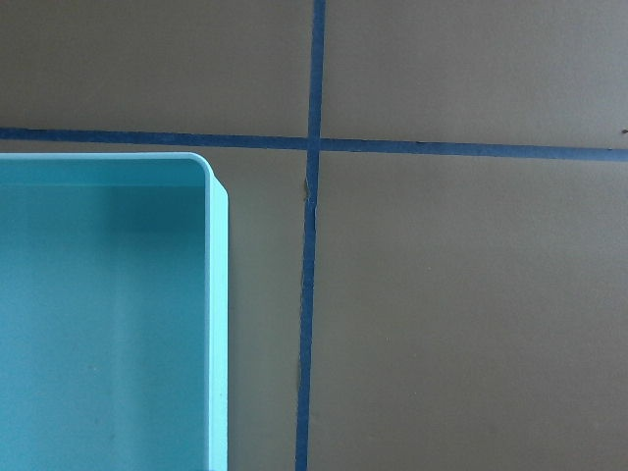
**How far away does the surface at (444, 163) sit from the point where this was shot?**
0.387 metres

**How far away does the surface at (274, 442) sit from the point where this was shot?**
0.386 metres

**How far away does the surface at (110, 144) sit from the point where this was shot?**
0.386 metres

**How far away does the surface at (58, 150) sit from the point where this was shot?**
0.385 metres

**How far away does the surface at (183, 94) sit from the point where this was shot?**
0.385 metres

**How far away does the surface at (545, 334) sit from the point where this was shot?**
0.388 metres

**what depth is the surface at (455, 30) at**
0.387 metres

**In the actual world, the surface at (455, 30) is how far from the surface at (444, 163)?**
0.114 metres

